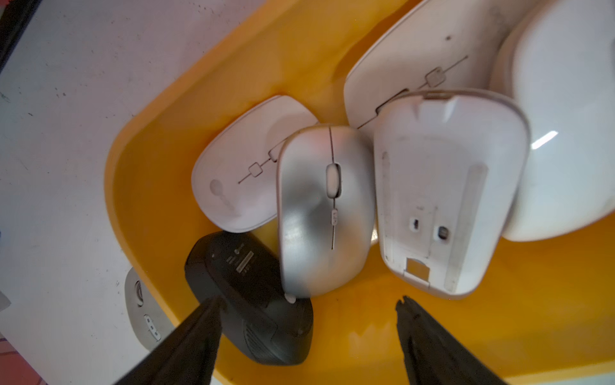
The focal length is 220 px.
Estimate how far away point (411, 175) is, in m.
0.10
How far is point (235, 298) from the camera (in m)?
0.12
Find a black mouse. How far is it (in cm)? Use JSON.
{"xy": [253, 300], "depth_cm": 12.6}
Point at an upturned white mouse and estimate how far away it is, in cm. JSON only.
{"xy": [446, 199], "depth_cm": 9.3}
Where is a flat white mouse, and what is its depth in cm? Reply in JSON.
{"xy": [239, 167], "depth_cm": 12.9}
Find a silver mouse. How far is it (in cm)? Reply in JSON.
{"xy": [322, 206], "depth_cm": 11.8}
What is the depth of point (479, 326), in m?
0.11
